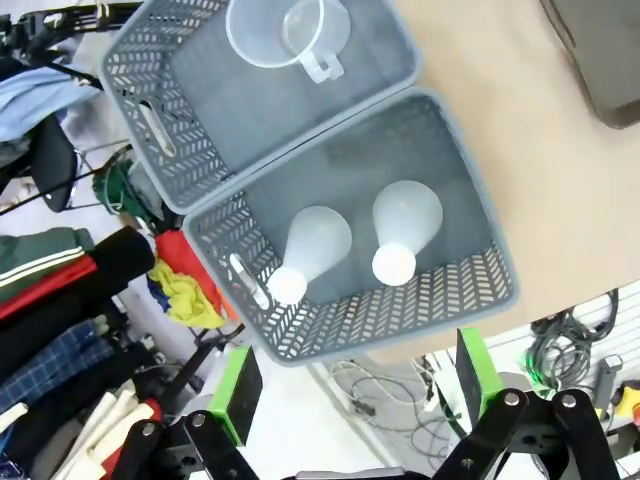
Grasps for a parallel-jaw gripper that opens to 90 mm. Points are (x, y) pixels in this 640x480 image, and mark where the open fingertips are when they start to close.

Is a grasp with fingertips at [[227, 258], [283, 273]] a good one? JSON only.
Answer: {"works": false, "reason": "finger_hits_object"}

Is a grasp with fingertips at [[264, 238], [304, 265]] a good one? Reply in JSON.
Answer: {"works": false, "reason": "finger_hits_object"}

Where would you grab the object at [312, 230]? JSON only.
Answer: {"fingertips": [[278, 245], [317, 298]]}

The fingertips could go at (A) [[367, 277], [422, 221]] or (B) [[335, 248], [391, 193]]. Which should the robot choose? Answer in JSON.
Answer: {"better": "A", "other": "misses"}

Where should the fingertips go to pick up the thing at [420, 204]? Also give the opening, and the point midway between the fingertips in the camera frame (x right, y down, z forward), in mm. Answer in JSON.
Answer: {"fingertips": [[363, 256], [430, 247]], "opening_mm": 67, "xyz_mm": [72, 6, 345]}

